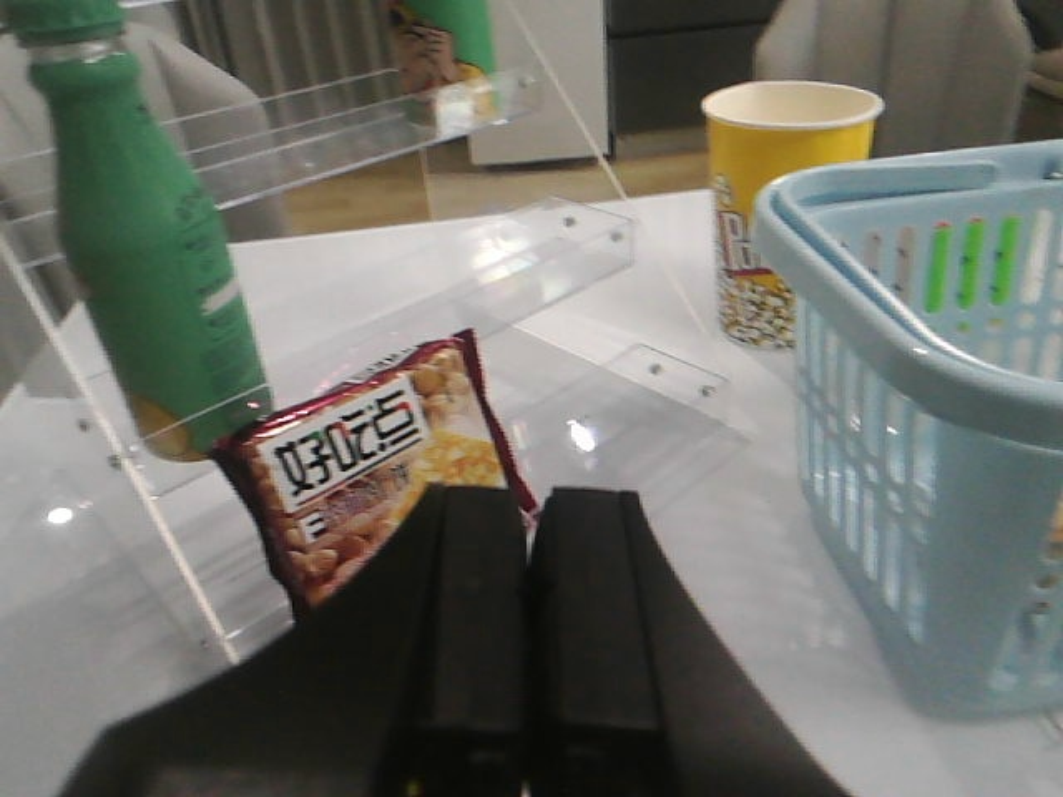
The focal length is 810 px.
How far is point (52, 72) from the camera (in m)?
0.305
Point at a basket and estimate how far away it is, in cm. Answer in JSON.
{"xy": [920, 261], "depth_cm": 44.1}
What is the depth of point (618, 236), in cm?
55.0
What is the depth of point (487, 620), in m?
0.085
